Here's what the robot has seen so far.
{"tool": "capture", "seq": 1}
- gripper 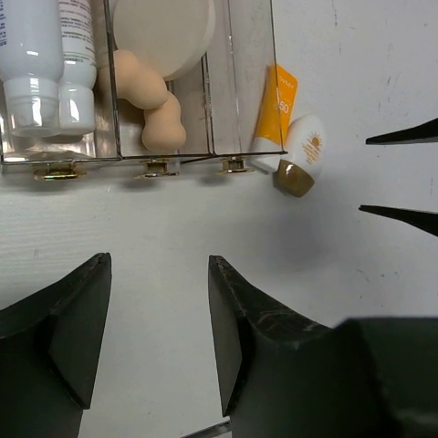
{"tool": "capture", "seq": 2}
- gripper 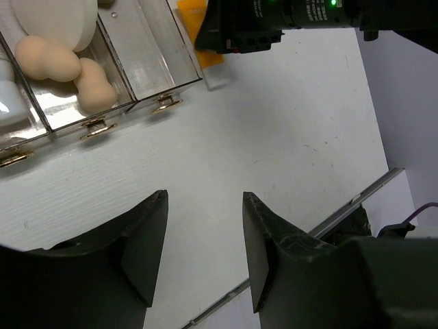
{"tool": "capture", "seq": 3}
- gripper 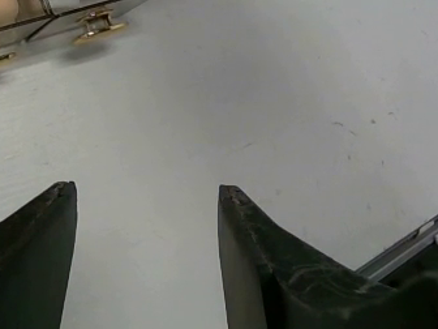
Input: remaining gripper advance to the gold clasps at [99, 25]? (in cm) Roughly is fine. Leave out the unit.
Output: 19
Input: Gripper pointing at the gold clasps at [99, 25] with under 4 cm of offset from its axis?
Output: no
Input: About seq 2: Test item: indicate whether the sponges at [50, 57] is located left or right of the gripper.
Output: left
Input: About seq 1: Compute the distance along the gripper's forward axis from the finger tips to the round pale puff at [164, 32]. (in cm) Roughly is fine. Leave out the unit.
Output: 22
